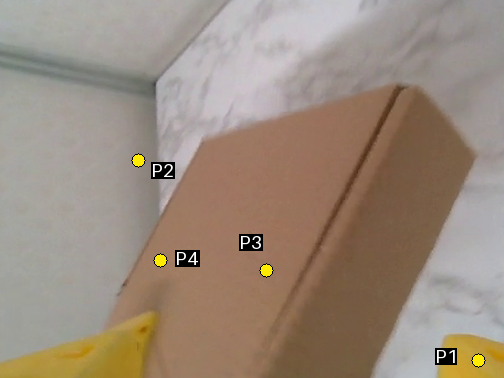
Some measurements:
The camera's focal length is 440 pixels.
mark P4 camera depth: 33.7 centimeters.
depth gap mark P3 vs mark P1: 11.1 centimeters.
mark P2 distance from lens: 94.2 centimeters.
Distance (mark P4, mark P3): 17.1 centimeters.
